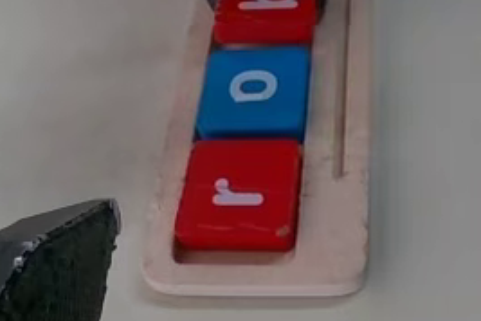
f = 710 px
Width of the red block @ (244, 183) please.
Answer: ~2.9 centimeters
